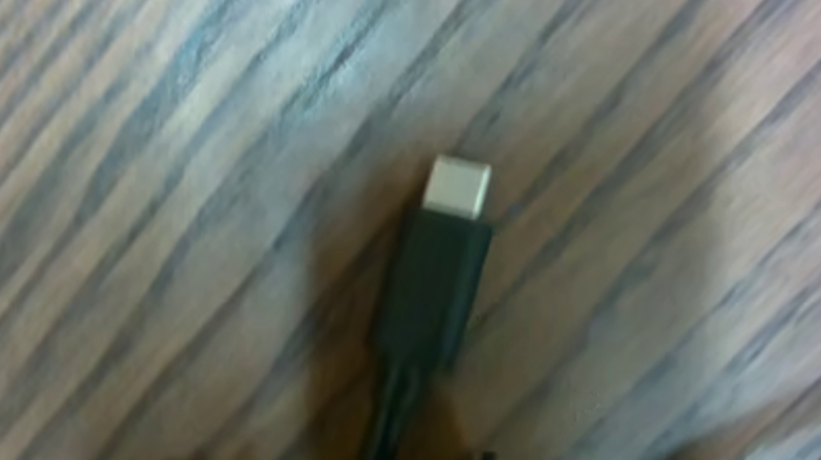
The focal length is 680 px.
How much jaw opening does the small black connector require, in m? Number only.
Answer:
0.011
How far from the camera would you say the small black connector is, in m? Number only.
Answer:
0.089
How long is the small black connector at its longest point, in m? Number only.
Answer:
0.029
